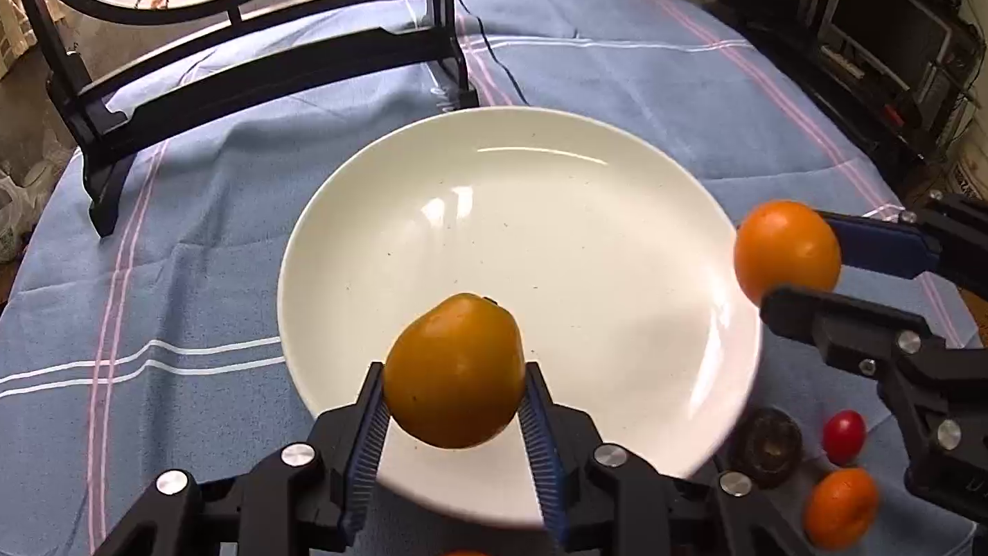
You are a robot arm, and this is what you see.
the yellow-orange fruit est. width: 4 centimeters.
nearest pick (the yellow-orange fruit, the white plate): The yellow-orange fruit.
